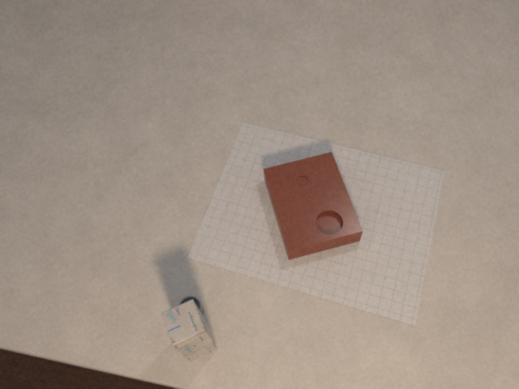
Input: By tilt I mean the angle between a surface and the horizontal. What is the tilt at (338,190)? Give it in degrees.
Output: 0
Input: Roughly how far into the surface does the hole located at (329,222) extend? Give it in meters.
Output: 0.011
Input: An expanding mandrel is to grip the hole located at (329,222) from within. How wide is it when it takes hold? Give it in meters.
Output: 0.038
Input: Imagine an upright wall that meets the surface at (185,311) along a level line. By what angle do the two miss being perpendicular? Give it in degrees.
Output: 0
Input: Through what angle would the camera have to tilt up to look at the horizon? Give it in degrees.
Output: 62
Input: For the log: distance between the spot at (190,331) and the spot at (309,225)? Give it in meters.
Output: 0.232
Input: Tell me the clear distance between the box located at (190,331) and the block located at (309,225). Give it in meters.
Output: 0.145
